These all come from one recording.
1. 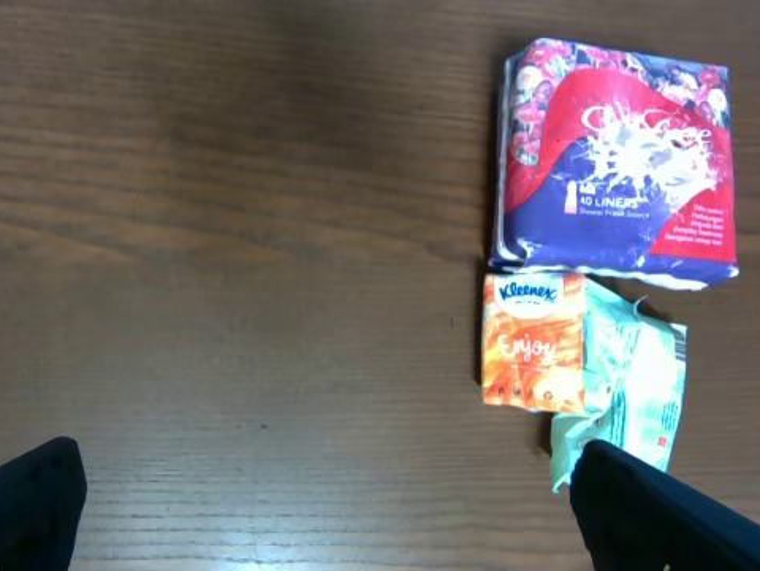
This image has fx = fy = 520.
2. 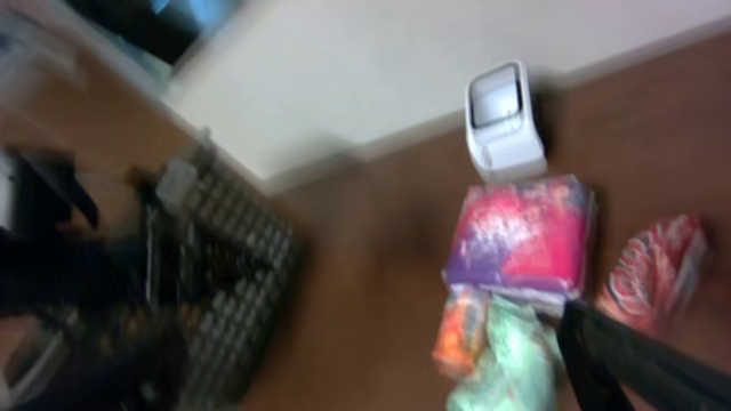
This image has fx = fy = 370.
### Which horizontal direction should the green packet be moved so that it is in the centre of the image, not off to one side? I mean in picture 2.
Left

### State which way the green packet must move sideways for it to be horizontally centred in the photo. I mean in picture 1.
Left

